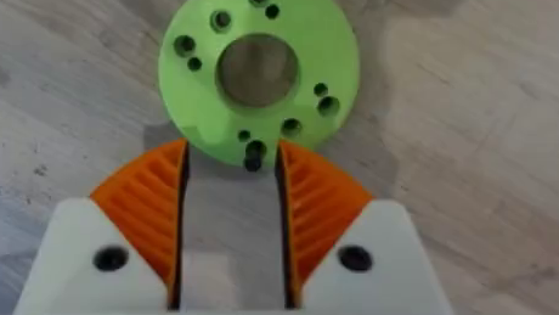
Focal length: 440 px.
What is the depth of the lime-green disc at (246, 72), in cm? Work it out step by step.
Actual span ≈ 8.7 cm
Endpoints: (168, 108), (349, 25)
Apparent span = √((349 - 168)² + (108 - 25)²) = 199 px
Depth = focal length · actual span / apparent span = 440 · 8.7 / 199 = 19.2 cm
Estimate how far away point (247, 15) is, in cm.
18.8
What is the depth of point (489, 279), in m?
0.245
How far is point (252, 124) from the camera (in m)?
0.206
